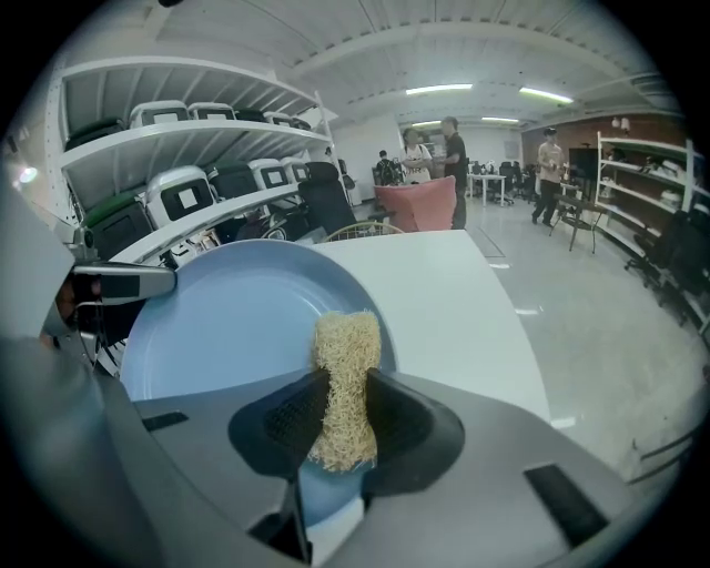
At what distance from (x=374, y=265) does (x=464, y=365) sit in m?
0.238

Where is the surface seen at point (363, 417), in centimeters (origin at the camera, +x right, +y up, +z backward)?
(0.7, -8.7, -9.5)

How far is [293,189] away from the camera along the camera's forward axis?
989 mm

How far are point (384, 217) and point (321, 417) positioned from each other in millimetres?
1482

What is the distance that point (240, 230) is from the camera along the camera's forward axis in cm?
147.4

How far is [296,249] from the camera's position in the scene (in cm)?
15.4

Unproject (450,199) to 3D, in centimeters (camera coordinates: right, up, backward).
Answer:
(76.8, 68.5, -110.8)

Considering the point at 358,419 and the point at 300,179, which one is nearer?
the point at 358,419

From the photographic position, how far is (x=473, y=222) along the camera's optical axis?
249.5 centimetres

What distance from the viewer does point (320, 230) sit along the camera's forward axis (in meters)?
1.402

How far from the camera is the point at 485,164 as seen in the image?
321.9cm

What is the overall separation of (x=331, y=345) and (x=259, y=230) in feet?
4.950

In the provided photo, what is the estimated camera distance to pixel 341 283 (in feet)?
0.518

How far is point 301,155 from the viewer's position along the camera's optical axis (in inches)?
60.56

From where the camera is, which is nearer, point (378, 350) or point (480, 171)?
point (378, 350)

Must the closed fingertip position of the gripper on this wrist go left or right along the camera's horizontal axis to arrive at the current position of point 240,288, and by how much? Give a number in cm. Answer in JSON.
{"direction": "left", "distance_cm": 10.4}

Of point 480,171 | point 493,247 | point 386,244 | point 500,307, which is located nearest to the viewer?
point 500,307

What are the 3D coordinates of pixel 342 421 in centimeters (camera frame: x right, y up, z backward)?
(-0.7, -8.8, -9.3)

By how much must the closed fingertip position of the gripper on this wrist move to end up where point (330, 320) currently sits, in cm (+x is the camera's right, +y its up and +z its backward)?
(-0.8, 3.0, -0.7)

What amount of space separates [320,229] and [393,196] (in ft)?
2.242

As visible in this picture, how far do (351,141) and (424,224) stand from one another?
4529 mm

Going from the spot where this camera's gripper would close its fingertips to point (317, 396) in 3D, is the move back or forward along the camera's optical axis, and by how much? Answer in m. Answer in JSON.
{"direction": "back", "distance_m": 0.019}

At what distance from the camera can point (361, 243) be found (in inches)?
17.54

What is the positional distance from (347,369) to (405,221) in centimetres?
146.9

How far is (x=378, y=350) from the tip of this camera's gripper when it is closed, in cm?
2.7

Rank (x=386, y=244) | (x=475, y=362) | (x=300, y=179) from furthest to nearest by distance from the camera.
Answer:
1. (x=300, y=179)
2. (x=386, y=244)
3. (x=475, y=362)
